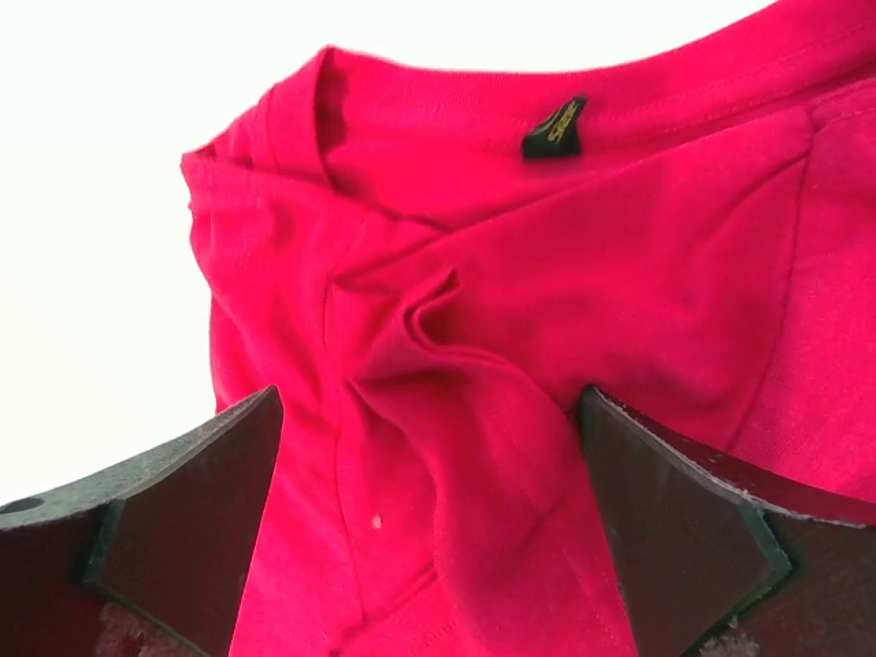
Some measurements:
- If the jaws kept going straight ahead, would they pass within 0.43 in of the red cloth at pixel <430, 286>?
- No.
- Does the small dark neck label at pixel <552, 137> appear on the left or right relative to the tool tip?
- Right.
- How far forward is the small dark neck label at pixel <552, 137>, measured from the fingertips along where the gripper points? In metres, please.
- Roughly 0.053 m.
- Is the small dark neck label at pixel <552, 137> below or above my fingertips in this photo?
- Above.
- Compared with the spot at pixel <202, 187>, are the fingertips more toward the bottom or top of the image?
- Bottom.
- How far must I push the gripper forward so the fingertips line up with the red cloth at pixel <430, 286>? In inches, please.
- Roughly 0.9 in.
